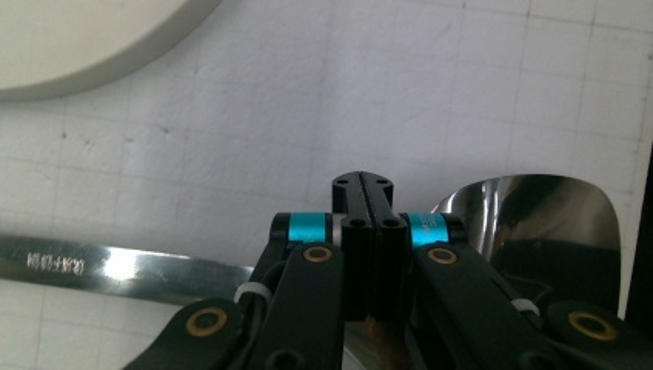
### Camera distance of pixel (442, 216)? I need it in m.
0.081 m

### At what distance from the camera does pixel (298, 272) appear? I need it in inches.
2.5 in

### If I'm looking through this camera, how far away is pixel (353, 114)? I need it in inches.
4.9 in

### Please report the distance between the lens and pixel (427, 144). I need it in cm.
12.5 cm

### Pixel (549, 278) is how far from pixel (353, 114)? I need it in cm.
8.4 cm

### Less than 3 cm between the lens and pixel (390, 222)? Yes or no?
no

